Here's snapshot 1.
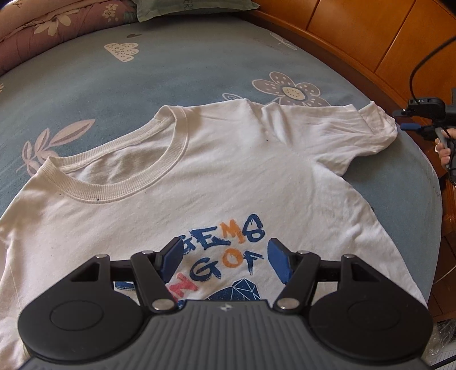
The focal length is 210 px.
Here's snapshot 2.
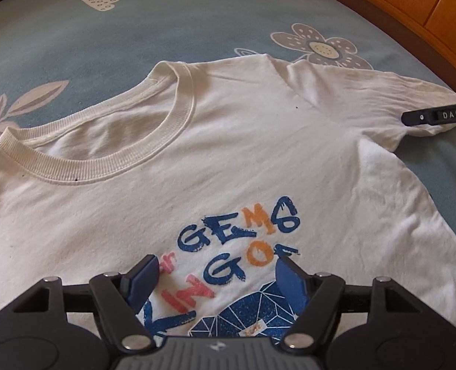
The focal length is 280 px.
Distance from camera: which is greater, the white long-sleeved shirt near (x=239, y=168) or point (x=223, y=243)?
the white long-sleeved shirt near (x=239, y=168)
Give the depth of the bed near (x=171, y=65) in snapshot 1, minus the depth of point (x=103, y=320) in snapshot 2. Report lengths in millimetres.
257 millimeters
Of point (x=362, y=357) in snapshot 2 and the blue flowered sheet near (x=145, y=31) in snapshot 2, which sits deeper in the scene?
the blue flowered sheet near (x=145, y=31) in snapshot 2
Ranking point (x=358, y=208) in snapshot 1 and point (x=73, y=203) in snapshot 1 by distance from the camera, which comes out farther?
point (x=358, y=208) in snapshot 1
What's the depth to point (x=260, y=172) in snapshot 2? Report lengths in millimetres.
about 206 millimeters
